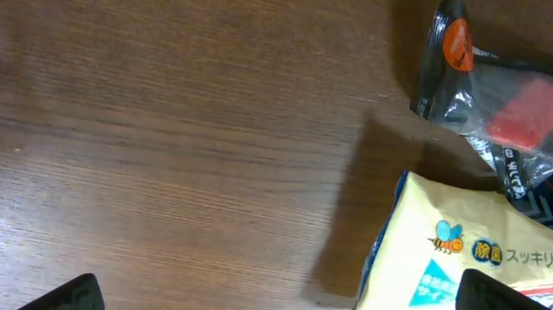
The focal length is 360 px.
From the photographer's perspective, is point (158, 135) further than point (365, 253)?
No

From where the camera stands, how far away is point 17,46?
168 mm

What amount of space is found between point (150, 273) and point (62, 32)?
0.476 feet

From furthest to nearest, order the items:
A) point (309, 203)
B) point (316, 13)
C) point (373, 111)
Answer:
1. point (309, 203)
2. point (373, 111)
3. point (316, 13)

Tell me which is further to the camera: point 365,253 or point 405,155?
point 365,253

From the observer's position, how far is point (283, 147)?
19.3 centimetres

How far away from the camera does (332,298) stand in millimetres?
242

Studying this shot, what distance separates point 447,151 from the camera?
19.8 centimetres

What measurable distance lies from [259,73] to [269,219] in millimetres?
85

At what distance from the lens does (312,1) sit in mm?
164

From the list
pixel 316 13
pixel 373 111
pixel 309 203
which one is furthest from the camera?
pixel 309 203

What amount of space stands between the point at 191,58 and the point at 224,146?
0.047 m

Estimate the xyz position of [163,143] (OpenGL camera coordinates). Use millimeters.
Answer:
(-59, 6, -190)

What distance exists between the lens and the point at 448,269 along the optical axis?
0.640 ft

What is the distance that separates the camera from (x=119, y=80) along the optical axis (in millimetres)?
176

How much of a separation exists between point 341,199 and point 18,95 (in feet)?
0.574

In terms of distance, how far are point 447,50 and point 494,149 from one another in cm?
6.0

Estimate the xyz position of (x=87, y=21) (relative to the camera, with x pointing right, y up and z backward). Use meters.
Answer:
(-0.085, 0.060, -0.164)

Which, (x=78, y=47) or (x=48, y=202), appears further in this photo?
(x=48, y=202)

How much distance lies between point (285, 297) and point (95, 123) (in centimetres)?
15.8

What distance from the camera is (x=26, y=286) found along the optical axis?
0.227 meters

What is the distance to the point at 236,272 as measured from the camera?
22.9 cm

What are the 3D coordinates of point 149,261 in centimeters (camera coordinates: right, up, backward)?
(-7.8, -6.6, -22.3)
